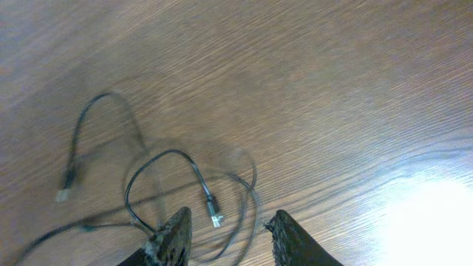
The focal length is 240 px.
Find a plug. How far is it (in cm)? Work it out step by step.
Position in the image: (212, 204)
Opposite edges: (208, 198), (220, 225)
Size in the image = sqrt((220 - 208)**2 + (225 - 198)**2) = 30 px
Physical size ~ 3.1 cm
Distance = focal length * physical size / size in the image = 240 * 3.1 / 30 = 24.8 cm
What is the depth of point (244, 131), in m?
0.26
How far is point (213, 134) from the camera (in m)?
0.26
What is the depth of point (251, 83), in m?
0.26
